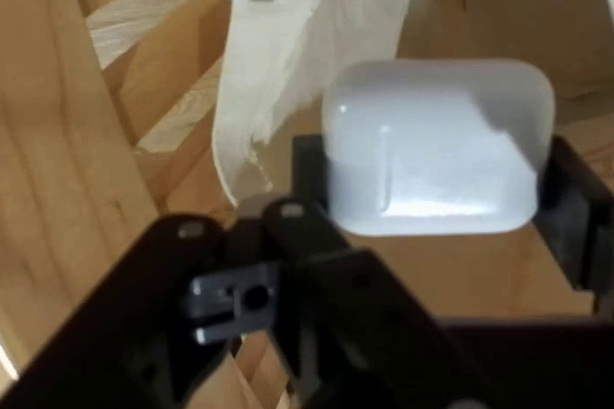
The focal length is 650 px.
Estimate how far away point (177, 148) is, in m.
0.223
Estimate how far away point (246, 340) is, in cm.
25.6
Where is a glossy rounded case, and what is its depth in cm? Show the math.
Position in the image: (437, 138)
Endpoints: (323, 149), (552, 146)
Size in the image = √((552 - 323)² + (149 - 146)²) = 229 px
Real size ≈ 5.4 cm
Depth = focal length × real size / size in the image = 650 × 5.4 / 229 = 15.3 cm
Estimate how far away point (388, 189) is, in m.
0.153
